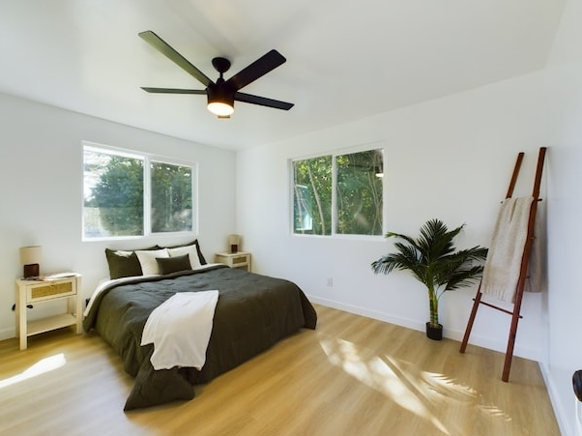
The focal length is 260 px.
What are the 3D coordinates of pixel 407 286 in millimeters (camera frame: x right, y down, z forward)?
(1337, 794, 2947)

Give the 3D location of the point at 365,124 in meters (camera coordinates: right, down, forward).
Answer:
(0.95, -1.19, 3.30)

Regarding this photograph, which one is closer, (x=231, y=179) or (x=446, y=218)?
(x=446, y=218)

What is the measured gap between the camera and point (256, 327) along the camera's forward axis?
91.7 inches

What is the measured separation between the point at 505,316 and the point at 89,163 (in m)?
4.91

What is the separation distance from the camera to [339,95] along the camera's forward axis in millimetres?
2681

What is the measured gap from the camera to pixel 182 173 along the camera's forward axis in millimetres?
4241

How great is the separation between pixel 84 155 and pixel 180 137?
4.25 feet

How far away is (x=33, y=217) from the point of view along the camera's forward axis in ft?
9.06

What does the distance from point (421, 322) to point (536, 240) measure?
4.38 feet

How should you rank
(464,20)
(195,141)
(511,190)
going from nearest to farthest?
(464,20) < (511,190) < (195,141)

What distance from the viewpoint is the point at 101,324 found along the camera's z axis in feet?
8.29

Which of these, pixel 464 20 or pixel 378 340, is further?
pixel 378 340

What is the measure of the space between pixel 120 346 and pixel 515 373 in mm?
3215

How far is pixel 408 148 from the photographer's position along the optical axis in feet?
9.73

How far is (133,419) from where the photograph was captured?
5.13 feet

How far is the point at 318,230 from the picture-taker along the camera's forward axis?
3902 mm

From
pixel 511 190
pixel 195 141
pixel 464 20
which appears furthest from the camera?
pixel 195 141

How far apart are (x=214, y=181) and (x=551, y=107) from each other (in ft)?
14.0

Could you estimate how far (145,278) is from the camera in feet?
9.74

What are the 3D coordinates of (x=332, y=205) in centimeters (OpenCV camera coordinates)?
(59, -18, 370)

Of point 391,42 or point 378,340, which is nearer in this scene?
point 391,42

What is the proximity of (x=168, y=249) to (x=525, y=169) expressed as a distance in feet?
13.7
